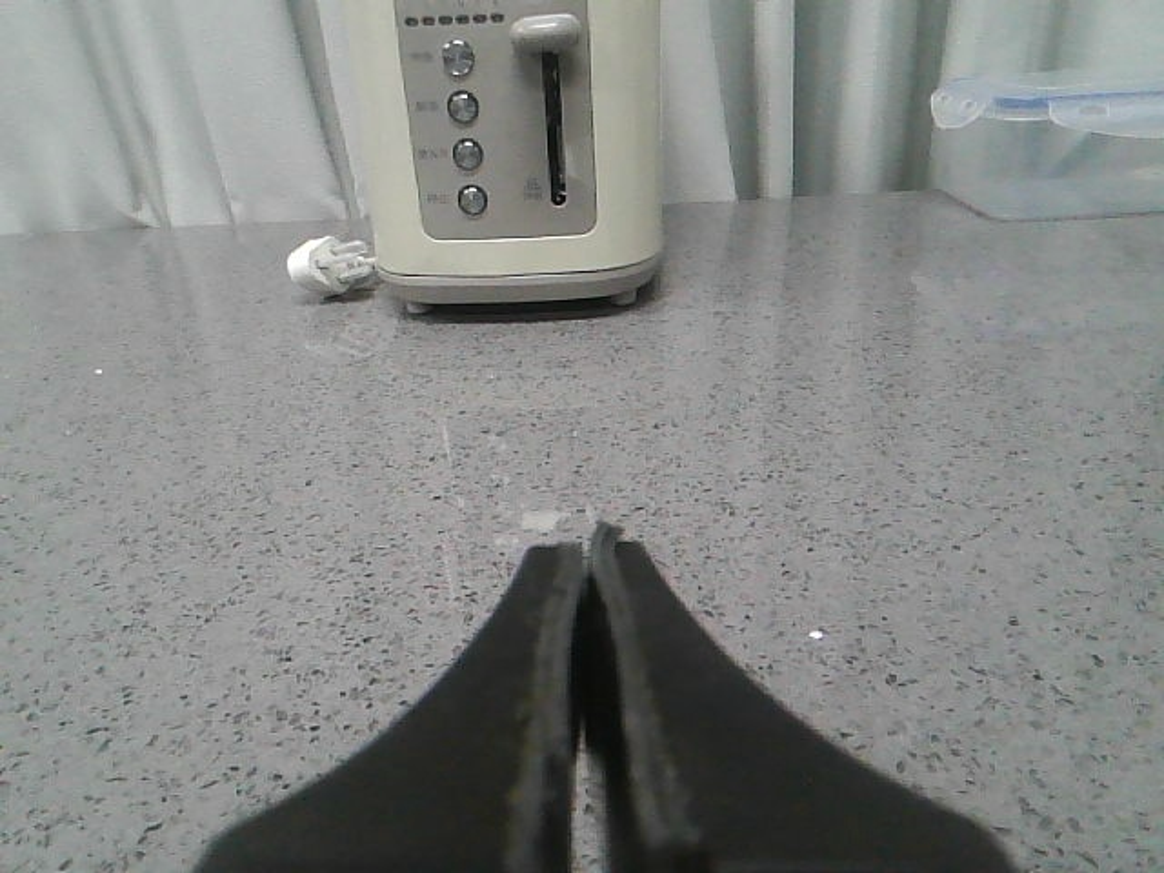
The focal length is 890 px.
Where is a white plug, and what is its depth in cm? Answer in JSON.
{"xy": [330, 268], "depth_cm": 48.5}
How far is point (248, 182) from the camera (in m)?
0.67
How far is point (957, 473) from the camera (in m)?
0.29
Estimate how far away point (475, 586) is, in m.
0.25
